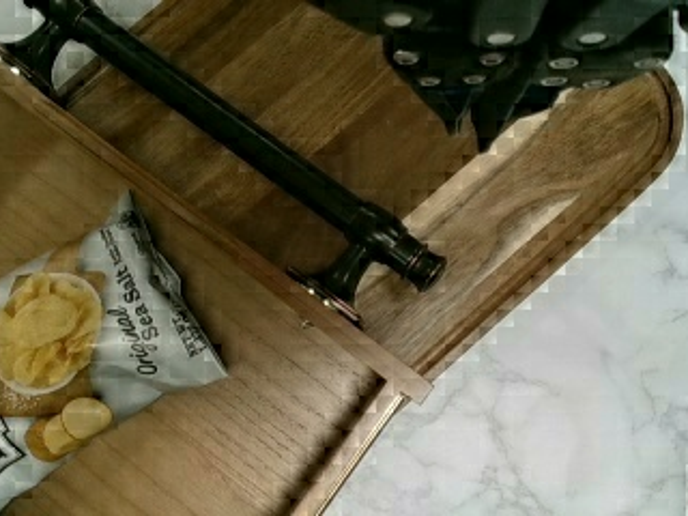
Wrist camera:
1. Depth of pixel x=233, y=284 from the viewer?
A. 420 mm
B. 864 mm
A
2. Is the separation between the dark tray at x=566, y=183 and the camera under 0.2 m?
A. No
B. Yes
A
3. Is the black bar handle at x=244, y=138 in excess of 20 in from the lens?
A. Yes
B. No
B
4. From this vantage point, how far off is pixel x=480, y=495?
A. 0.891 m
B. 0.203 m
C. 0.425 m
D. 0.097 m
C
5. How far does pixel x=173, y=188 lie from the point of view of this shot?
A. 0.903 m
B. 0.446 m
B
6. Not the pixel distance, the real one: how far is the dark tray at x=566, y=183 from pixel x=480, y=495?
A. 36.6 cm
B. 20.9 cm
B
